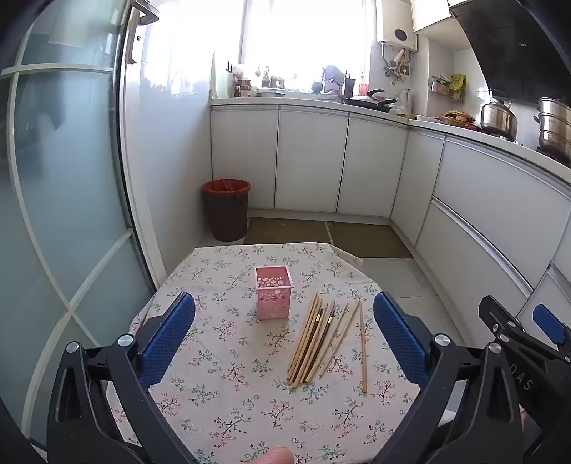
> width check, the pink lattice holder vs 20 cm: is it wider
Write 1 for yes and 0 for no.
0
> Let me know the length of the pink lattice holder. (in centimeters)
Approximately 11.7 cm.
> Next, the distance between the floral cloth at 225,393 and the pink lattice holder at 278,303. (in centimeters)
Approximately 21.7 cm.
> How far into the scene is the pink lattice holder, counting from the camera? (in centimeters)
Approximately 44.3 cm.
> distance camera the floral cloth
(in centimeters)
Approximately 30.5 cm.
